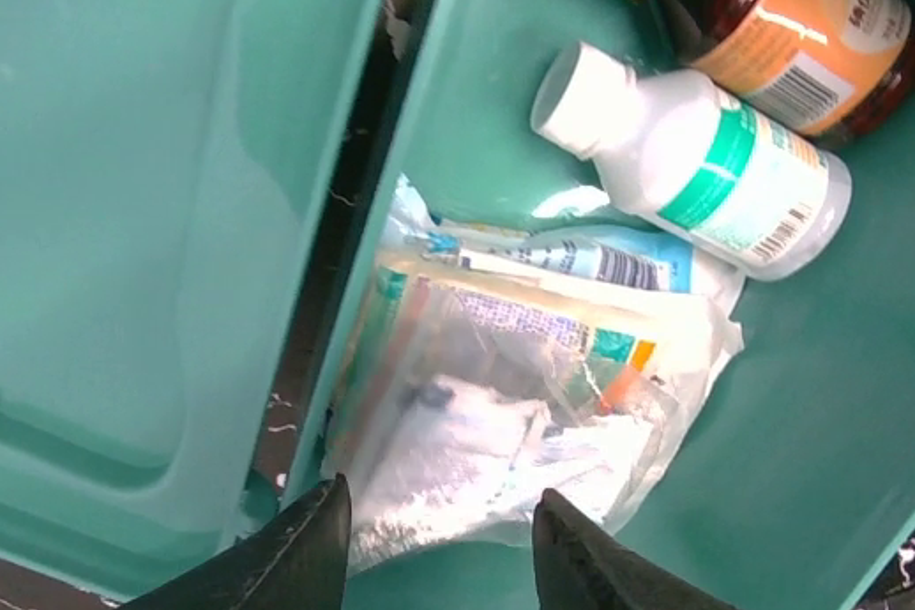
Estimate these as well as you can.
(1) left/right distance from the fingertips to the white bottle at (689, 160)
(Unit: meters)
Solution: 0.072 m to the right
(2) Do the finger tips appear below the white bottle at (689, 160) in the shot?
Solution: Yes
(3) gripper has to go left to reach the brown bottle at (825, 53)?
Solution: No
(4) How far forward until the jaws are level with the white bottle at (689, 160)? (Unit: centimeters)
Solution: 10.4 cm
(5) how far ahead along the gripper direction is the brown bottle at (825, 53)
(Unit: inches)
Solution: 4.7 in
